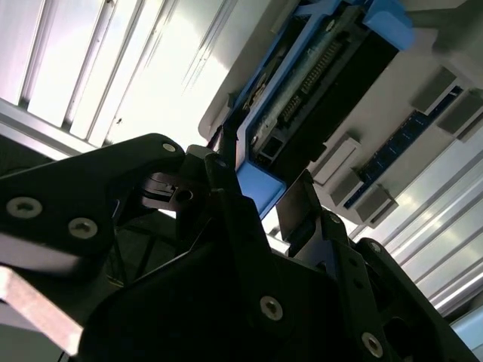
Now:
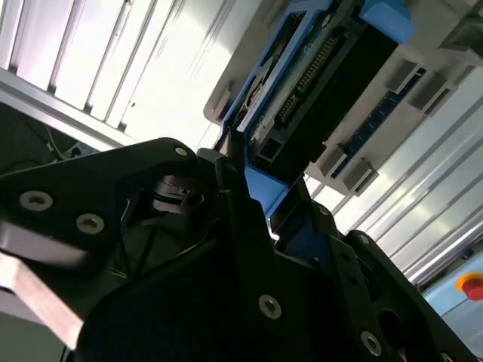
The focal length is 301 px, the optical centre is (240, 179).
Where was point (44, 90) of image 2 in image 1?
[15, 105]
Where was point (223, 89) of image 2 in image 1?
[222, 103]
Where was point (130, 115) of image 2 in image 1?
[116, 132]
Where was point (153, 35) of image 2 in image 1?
[140, 43]
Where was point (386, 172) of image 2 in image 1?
[405, 199]
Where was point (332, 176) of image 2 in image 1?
[345, 206]
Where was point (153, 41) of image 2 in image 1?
[141, 49]
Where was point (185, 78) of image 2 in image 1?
[178, 92]
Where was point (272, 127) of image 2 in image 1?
moved
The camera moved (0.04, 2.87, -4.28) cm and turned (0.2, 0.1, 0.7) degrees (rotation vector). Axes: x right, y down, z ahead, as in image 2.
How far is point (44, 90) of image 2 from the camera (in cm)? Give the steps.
Match in image 1: (15, 105)
Lens distortion: small
Without the rotation = (15, 105) rotated by (-0.2, -0.1, -0.7) degrees = (13, 109)
Disparity in x = 13 - 44 = -31 px
Pixels from centre = 13 - 240 = -227 px
Depth = (focal length * move right - pixels from centre * move ahead) / disparity = (301 * 0.04 - (-227) * (-4.28)) / (-31) = (12.04 - 971.56) / (-31) = -959.52 / (-31) = 31.0 cm
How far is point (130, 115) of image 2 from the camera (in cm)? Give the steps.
Match in image 1: (116, 132)
Lens distortion: small
Without the rotation = (116, 132) rotated by (-0.2, -0.1, -0.7) degrees = (115, 135)
Disparity in y = 135 - 115 = 20 px
Pixels from centre = 135 - 179 = -44 px
Depth = (focal length * move down - pixels from centre * move ahead) / disparity = (301 * 2.87 - (-44) * (-4.28)) / 20 = (863.87 - 188.32) / 20 = 675.55 / 20 = 33.8 cm
